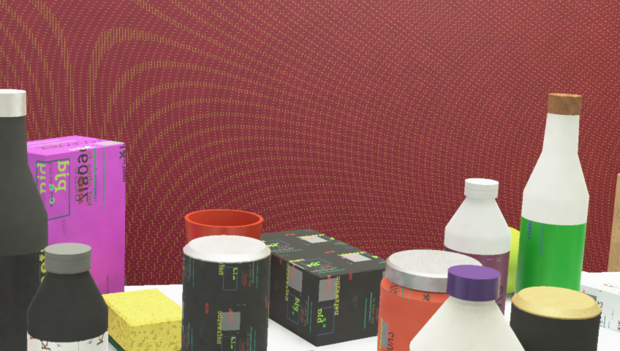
**Question:** I want to know how far the sponge at x=143, y=321 is from the camera. A rough figure will do. Write numbers in words.
**Answer:** seventy-nine centimetres

**Question:** At what distance from the camera does the bottle at x=67, y=304 appear? A rough figure will do. Write numbers in words.
**Answer:** sixty-one centimetres

**Question:** need distance the box at x=323, y=287 to the spot at x=102, y=248
A rough figure will do. Write numbers in words.
**Answer:** twenty centimetres

